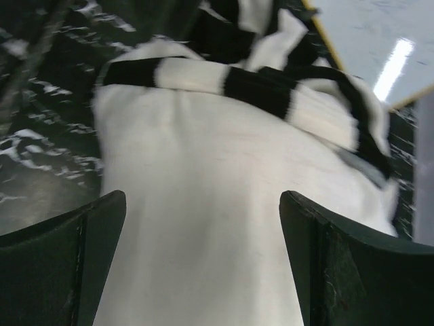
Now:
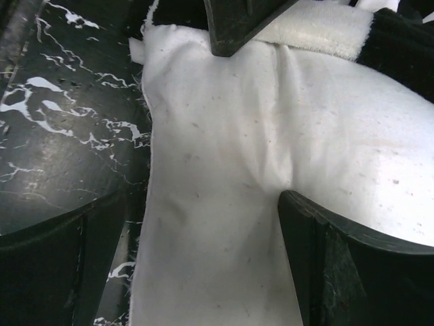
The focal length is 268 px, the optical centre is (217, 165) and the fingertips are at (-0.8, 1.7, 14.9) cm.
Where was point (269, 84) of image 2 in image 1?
[172, 113]
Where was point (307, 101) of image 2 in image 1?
[194, 119]
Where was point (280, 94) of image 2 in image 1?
[178, 119]
